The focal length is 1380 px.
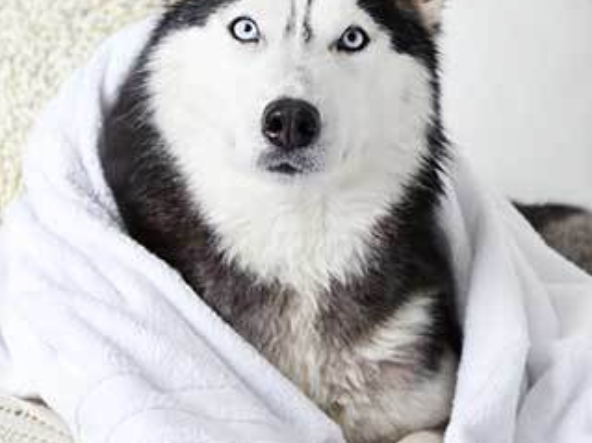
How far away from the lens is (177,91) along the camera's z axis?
1390 millimetres

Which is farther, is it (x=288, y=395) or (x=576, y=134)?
(x=576, y=134)

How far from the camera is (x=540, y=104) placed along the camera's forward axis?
6.48ft

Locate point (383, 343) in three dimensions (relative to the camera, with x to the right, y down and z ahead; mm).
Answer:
(88, 123, 1388)

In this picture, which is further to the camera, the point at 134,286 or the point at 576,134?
the point at 576,134

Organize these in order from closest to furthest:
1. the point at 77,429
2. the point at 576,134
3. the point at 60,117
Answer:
the point at 77,429 < the point at 60,117 < the point at 576,134

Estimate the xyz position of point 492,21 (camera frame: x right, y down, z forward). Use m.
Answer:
(0.29, -0.29, 2.00)

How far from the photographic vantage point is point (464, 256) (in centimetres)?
152

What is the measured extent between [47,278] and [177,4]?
0.32 m

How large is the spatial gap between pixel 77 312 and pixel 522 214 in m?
0.70

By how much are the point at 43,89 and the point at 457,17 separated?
61 centimetres

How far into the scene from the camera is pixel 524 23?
6.59ft

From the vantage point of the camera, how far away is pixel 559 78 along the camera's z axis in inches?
78.6

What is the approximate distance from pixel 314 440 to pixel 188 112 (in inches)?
13.7

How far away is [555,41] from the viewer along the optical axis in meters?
2.01

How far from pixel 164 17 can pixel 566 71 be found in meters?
0.77

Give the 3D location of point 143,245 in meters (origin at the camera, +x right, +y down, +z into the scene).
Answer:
(-0.16, 0.03, 1.44)

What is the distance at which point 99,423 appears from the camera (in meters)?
1.24

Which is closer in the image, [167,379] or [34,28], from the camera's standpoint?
[167,379]

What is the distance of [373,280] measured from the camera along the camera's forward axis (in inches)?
55.1

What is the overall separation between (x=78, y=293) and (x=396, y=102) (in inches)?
14.7

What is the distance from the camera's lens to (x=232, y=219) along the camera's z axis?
1.38 m

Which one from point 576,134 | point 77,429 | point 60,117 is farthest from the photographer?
point 576,134
